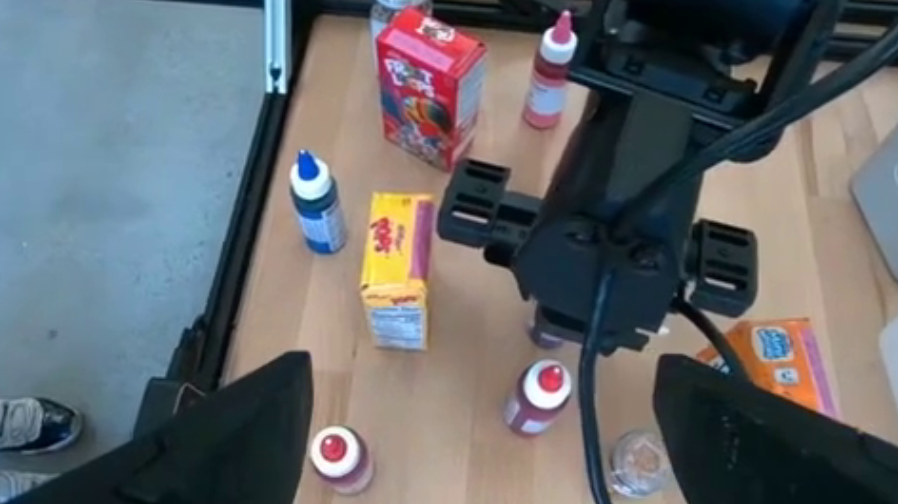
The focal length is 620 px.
Q1. Horizontal alignment with the yellow cereal box at x=390, y=280 requires moving which way, left or right?
A1. Left

Q2. Looking at the image, does the orange carton at x=775, y=347 sit to the right of the end effector?
A2. Yes

Q3. Is the yellow cereal box at x=390, y=280 beyond where the jaws end up after a 600 millimetres advance along their pointing direction?
A3. No

